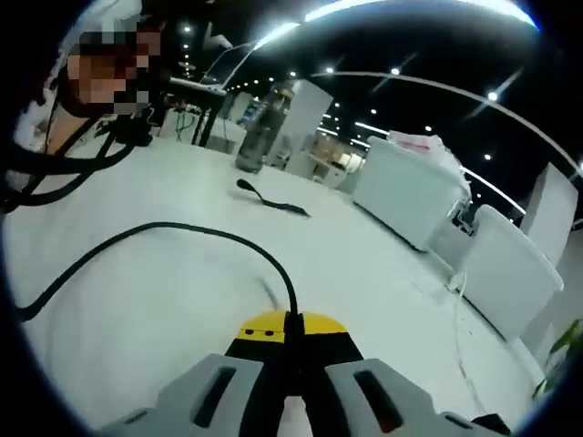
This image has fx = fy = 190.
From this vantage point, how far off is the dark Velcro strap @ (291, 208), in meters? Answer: Maybe 0.335m.
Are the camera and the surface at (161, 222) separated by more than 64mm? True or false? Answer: true
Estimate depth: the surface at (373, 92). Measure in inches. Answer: The surface at (373, 92) sits about 135.5in away.
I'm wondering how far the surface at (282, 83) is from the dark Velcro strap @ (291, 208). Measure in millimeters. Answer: Best guess: 308mm.
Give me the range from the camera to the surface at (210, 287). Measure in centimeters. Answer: Roughly 12.1cm.
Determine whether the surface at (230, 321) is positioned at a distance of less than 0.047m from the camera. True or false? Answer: false
